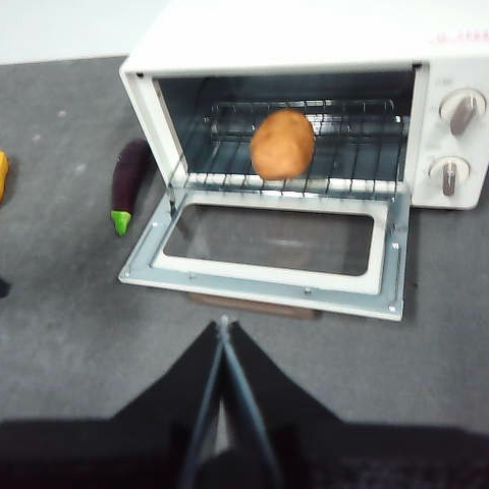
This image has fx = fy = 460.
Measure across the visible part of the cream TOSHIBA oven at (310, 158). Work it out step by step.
Real size ≈ 35.6 cm
Endpoints: (154, 158), (488, 160)
Apparent size = √((488 - 154)² + (160 - 158)²) = 334 px
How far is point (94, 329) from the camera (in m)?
0.51
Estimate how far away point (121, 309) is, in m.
0.52
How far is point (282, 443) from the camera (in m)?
0.07
